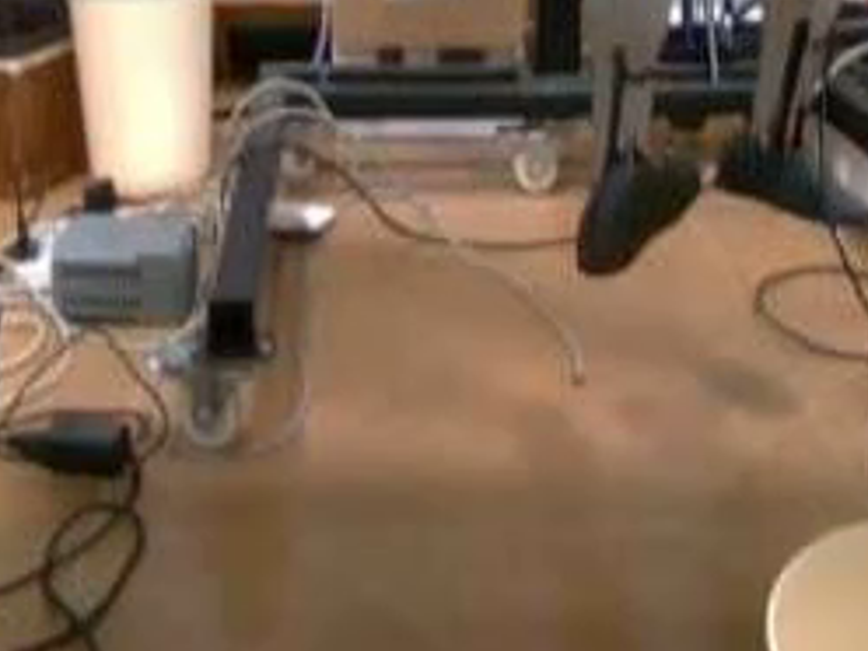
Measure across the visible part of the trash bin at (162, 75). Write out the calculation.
Physical size: about 21.9 cm
Opposite edges: (80, 85), (212, 69)
Size in pixels = sqrt((212 - 80)^2 + (85 - 69)^2) = 133 px
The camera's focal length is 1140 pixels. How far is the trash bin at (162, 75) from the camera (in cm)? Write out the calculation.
Depth = focal length * physical size / size in pixels = 1140 * 21.9 / 133 = 187.7 cm
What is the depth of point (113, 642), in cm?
102.1
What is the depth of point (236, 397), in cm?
126.8
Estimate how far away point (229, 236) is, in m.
1.34
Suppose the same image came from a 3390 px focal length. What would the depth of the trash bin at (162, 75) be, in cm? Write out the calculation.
Depth = focal length * physical size / size in pixels = 3390 * 21.9 / 133 = 558.2 cm
